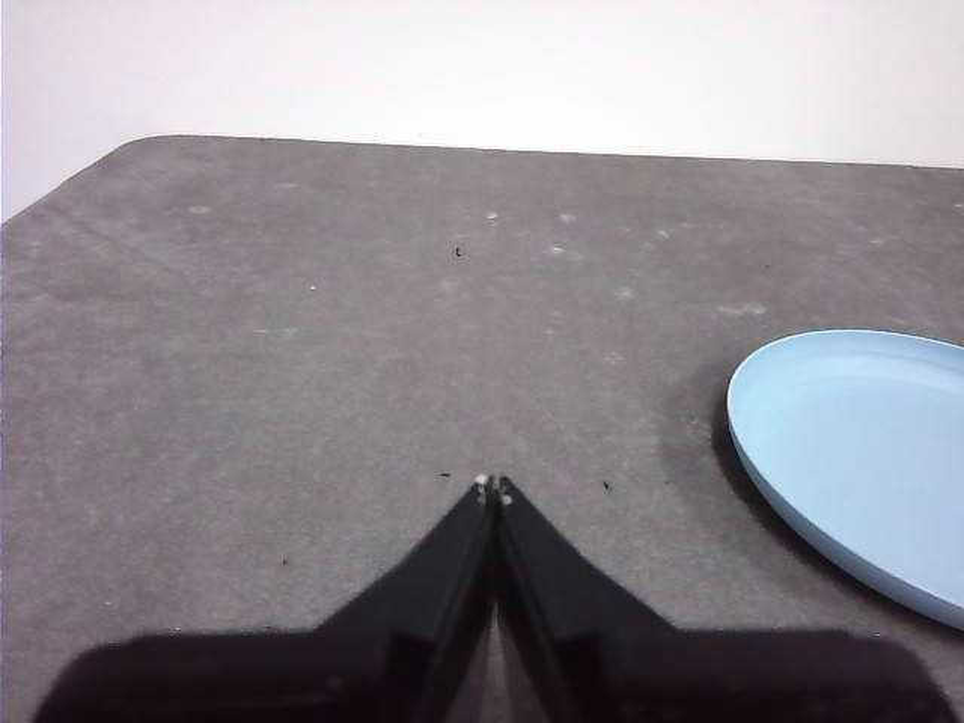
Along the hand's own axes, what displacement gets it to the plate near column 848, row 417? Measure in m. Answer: 0.183 right, 0.079 down, 0.206 forward
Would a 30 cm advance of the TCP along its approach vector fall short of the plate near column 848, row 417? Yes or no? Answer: no
